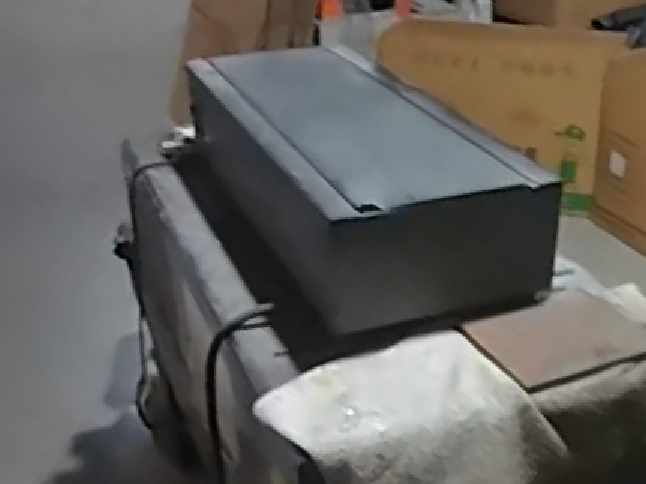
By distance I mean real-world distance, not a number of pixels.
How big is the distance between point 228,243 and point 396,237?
0.427 m

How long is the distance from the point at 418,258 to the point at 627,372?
0.295 m

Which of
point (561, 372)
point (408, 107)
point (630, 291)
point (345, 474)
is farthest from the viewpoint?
point (408, 107)

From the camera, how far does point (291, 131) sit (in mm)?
1425

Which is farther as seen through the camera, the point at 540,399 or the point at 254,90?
the point at 254,90

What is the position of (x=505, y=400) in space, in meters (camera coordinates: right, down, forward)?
(0.211, 0.183, 1.028)

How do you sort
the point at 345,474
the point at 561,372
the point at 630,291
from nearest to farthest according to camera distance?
the point at 345,474, the point at 561,372, the point at 630,291

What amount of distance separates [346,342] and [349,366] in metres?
0.050

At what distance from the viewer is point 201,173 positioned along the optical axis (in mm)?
1657

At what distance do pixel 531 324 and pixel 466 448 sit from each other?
24.4cm

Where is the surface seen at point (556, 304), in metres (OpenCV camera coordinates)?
(0.319, 0.085, 1.223)

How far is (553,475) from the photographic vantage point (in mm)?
1046

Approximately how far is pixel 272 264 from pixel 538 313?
375 millimetres

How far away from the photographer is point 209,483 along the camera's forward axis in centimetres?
212.0

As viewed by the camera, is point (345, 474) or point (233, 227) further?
point (233, 227)

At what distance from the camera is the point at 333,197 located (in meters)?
1.160

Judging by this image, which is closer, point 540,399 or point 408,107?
point 540,399

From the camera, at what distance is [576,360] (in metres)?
1.097

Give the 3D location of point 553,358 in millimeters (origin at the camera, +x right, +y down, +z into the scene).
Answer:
(284, 143, 1097)

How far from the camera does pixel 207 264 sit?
1384mm

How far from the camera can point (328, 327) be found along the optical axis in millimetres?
1145

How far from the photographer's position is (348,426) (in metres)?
1.001

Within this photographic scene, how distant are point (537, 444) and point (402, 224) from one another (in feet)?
1.027
